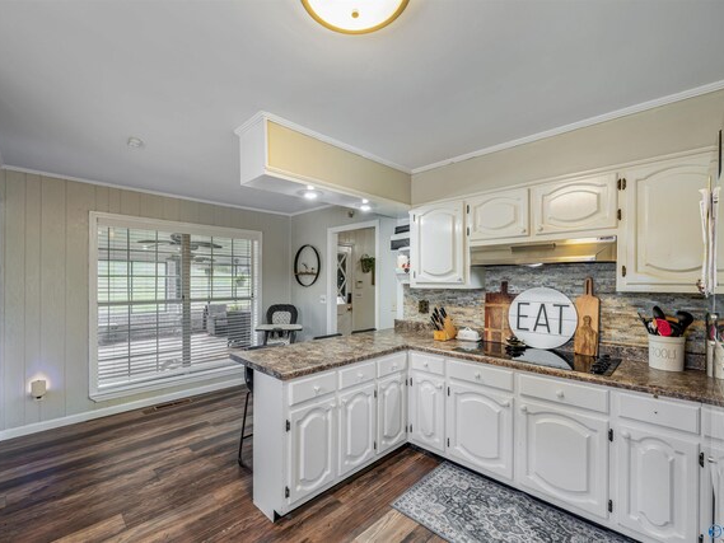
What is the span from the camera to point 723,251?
119cm

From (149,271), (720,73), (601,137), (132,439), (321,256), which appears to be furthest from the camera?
(321,256)

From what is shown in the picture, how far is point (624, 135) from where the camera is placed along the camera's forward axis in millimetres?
2187

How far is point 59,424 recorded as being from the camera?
3.25m

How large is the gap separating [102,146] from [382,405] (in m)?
2.90

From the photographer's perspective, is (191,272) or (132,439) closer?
(132,439)

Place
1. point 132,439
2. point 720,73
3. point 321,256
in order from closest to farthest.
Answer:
point 720,73
point 132,439
point 321,256

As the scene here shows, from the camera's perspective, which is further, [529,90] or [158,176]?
[158,176]

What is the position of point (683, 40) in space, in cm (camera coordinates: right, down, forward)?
(139, -100, 153)

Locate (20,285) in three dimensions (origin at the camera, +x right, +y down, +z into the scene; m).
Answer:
(-3.13, 0.13, 3.07)

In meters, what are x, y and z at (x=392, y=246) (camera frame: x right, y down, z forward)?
(0.30, -0.26, 3.51)

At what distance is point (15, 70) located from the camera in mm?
1647

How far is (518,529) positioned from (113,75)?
327 cm

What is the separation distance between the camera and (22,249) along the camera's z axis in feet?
10.1

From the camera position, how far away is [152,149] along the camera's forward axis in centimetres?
265

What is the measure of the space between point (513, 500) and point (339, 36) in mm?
2797

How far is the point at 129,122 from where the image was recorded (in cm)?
221

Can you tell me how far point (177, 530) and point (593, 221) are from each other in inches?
123

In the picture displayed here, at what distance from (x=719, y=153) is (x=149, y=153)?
3501 millimetres

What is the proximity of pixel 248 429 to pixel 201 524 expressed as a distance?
1.24 m

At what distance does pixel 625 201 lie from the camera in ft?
7.03

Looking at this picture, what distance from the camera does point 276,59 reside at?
1601 millimetres

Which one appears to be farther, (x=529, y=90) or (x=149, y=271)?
(x=149, y=271)
